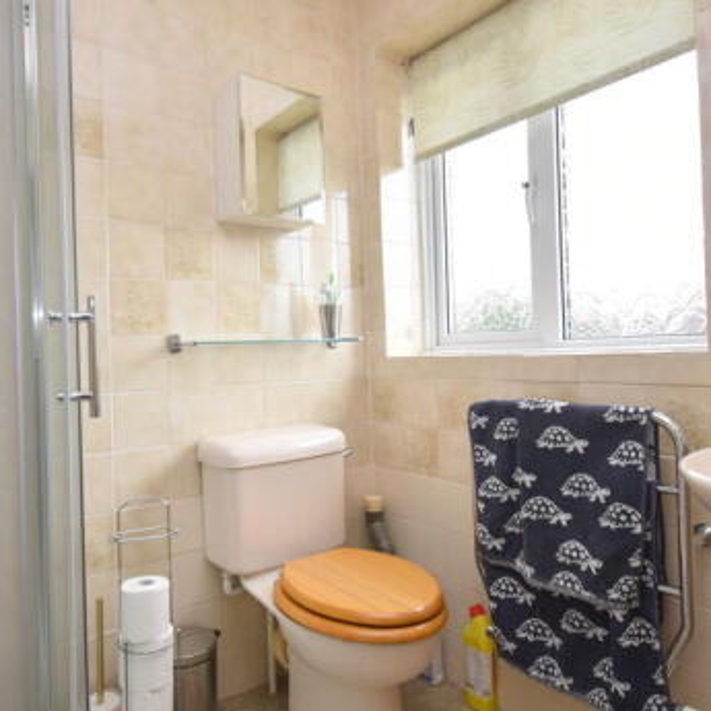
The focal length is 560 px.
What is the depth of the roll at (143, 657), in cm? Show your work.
Edges: (173, 626), (121, 688)
True span ~ 18.2 cm
Span in the image = sqrt((173 - 121)**2 + (688 - 626)**2) = 81 px
Distance = focal length * true span / span in the image = 560 * 18.2 / 81 = 125.8 cm
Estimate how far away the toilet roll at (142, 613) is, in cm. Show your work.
Edges: (145, 574), (145, 642)
True span ~ 15.9 cm
Span in the image = 642 - 574 = 68 px
Distance = focal length * true span / span in the image = 560 * 15.9 / 68 = 130.9 cm
